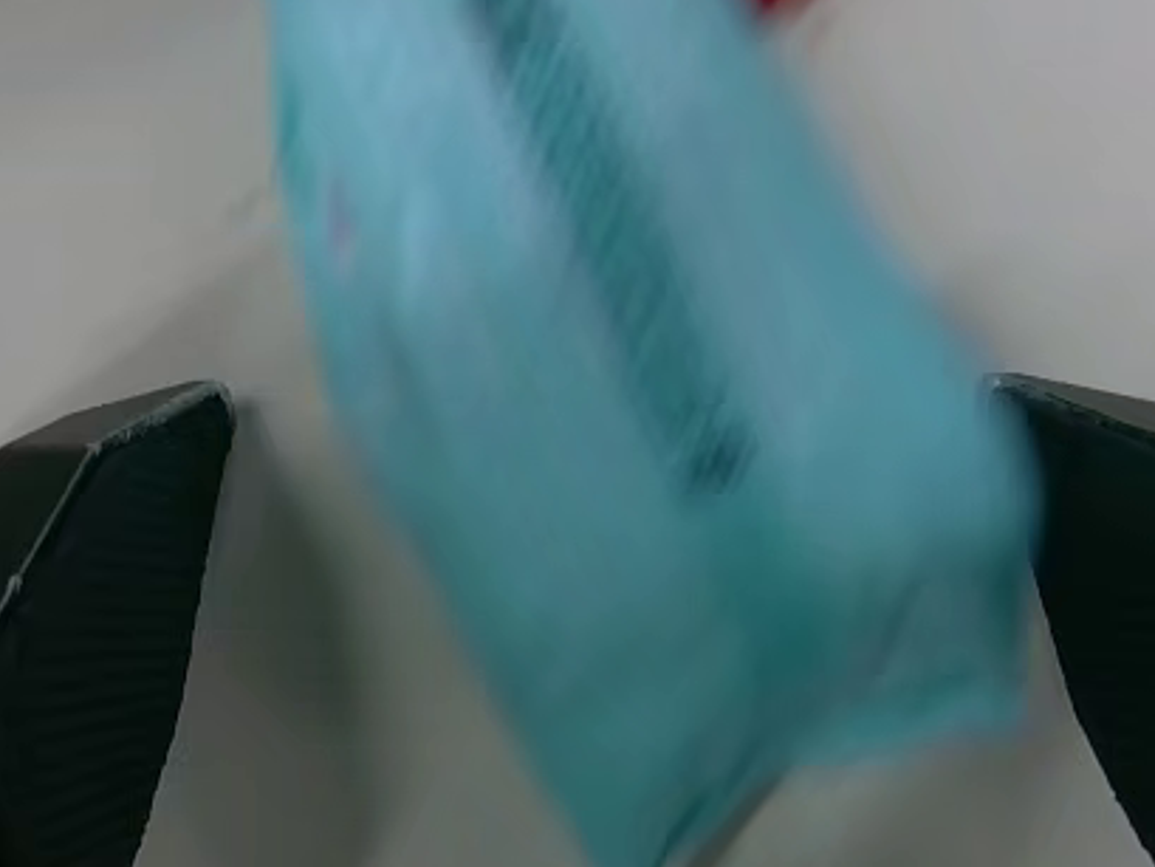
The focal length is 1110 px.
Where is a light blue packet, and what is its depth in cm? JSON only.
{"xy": [707, 487], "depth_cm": 8.1}
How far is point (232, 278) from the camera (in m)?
0.11
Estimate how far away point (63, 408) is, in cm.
10.1
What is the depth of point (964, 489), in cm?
8.2
